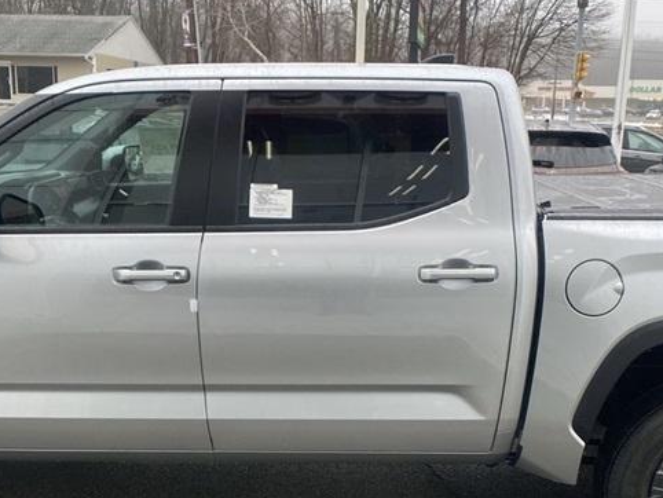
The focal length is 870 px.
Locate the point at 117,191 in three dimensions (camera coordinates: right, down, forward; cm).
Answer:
(-81, -21, 334)

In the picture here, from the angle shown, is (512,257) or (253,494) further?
(253,494)

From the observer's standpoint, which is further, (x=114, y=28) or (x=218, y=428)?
(x=114, y=28)

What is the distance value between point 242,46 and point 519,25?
15.8 metres

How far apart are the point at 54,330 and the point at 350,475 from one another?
6.06 feet

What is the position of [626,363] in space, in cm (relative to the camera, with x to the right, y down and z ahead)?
(105, 41, 308)

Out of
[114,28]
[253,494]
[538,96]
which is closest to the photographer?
[253,494]

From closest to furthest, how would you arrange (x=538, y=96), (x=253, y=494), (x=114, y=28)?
(x=253, y=494), (x=114, y=28), (x=538, y=96)

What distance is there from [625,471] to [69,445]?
2103 millimetres

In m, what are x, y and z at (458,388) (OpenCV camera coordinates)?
(0.47, 0.51, 3.17)

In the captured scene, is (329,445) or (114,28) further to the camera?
(114,28)

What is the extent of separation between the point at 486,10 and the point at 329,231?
146ft

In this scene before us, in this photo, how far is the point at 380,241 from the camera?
312 cm

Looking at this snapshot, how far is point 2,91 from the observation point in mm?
48501

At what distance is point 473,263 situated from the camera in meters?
3.07

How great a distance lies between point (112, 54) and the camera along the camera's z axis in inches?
1930

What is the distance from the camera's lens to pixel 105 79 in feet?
11.1

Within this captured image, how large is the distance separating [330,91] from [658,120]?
7900cm

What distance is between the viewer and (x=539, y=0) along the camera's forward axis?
45.1 metres

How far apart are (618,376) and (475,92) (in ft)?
3.78

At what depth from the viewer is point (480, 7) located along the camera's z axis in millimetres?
45044

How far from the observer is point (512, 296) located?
3.06m

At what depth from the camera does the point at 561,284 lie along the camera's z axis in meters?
3.08
